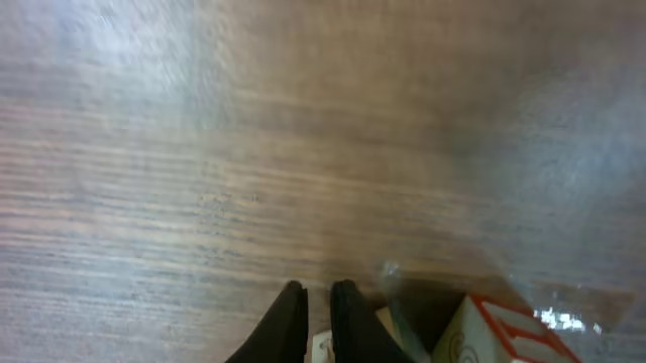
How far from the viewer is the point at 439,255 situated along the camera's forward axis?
111mm

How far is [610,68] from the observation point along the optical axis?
9.4cm

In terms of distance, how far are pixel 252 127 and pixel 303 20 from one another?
3.4cm

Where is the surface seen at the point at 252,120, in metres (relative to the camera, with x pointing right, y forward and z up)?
(-0.021, 0.099, 0.019)

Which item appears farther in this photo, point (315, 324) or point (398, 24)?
point (315, 324)

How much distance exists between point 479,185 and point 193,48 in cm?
9.6

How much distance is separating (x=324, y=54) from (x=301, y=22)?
0.035 feet

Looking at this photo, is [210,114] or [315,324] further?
[315,324]

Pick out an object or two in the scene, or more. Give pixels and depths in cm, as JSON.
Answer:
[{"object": "red-marked cube", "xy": [494, 333], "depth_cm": 9.3}]

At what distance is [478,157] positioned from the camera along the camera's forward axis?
0.333 ft

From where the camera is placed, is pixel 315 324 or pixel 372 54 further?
pixel 315 324

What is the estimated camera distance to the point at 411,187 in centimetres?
10.4

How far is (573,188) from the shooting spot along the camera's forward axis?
0.342 feet

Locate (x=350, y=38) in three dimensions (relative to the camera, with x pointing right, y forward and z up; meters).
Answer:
(0.008, 0.092, 0.041)

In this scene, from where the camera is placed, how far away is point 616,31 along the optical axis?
91mm

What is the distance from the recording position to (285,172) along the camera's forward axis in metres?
0.103

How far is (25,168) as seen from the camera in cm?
10.4

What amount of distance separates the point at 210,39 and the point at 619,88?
120 mm
